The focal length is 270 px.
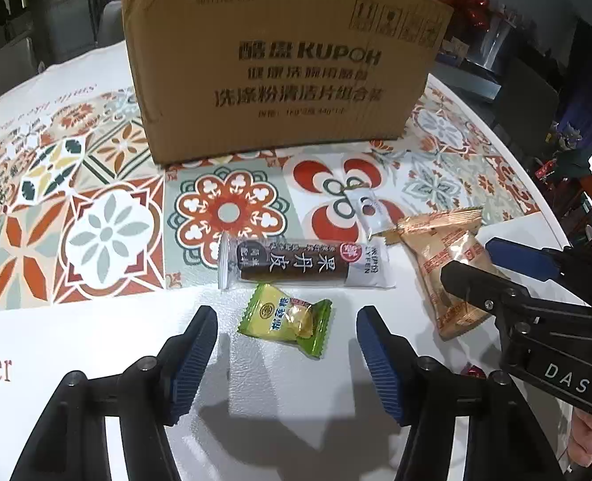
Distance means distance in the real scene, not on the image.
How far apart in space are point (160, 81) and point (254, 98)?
66 millimetres

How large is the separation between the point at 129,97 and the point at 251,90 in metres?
0.208

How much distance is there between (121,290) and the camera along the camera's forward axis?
140 millimetres

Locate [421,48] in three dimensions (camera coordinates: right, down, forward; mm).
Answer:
(100, -151, 158)

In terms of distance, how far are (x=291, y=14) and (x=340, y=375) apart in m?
0.209

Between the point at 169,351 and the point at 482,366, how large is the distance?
0.194 metres

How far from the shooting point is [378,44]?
0.495ft

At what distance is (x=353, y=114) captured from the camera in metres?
0.208

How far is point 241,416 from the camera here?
0.117 m

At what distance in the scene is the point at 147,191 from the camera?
7.12 inches

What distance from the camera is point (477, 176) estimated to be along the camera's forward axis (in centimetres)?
25.5

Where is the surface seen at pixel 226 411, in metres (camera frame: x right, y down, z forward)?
(-0.035, 0.088, 0.117)

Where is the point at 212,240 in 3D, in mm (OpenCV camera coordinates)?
(-53, 0, 168)

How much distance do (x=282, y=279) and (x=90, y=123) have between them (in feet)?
0.922

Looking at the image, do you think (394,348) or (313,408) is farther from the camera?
(313,408)

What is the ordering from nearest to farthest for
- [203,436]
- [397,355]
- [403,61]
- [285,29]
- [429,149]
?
[397,355] < [203,436] < [285,29] < [403,61] < [429,149]

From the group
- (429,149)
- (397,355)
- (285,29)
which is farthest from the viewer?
(429,149)

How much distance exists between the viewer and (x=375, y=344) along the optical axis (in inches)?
3.69

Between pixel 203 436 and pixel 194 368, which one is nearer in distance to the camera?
pixel 194 368

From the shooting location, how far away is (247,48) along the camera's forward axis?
0.132 m

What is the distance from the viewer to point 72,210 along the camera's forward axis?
0.162 metres

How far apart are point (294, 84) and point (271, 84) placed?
1.7 cm

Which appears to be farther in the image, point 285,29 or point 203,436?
point 285,29
